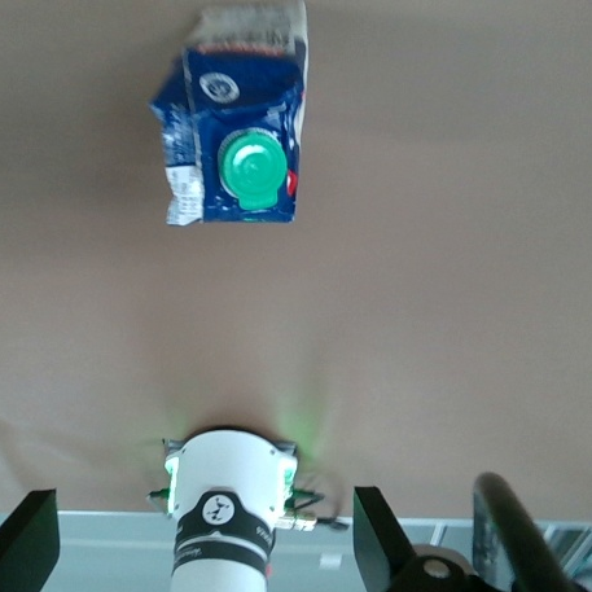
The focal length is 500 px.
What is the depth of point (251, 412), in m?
0.663
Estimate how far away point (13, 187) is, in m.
0.476
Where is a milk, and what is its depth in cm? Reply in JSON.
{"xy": [244, 122], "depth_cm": 22.8}
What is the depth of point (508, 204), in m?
0.454
